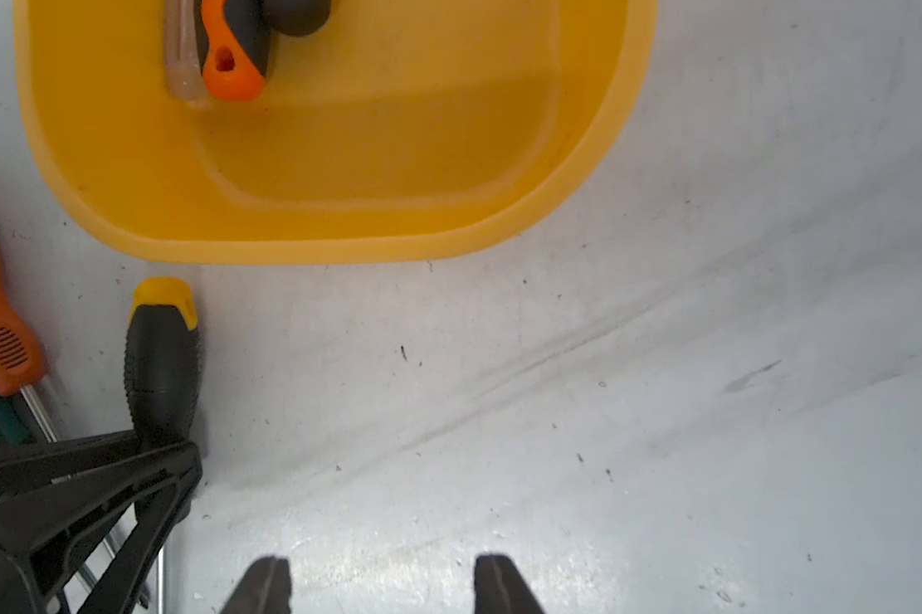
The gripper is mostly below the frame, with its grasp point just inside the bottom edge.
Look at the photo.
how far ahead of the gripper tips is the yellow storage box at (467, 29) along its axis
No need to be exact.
13cm
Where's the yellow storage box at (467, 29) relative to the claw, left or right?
Right
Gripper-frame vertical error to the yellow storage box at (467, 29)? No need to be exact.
Up by 7cm
